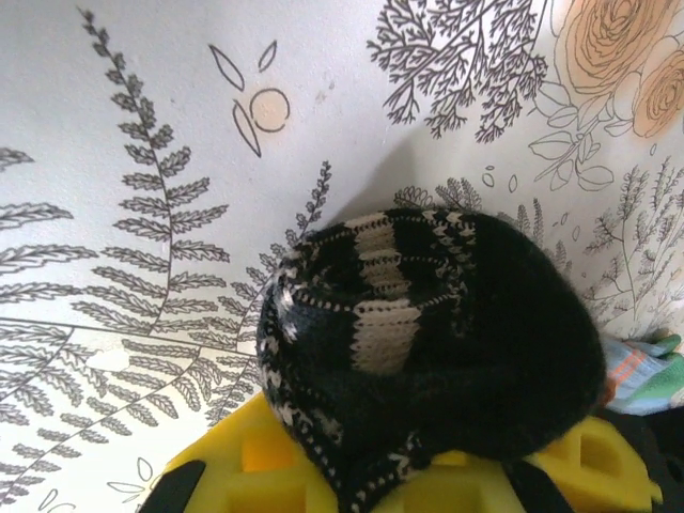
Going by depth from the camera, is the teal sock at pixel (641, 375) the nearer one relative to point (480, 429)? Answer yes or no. no
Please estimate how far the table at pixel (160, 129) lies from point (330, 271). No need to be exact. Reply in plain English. Approximately 0.04 m.
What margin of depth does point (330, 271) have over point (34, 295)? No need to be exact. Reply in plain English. It's 0.02 m deeper.
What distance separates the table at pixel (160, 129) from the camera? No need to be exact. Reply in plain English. 0.06 m from the camera.
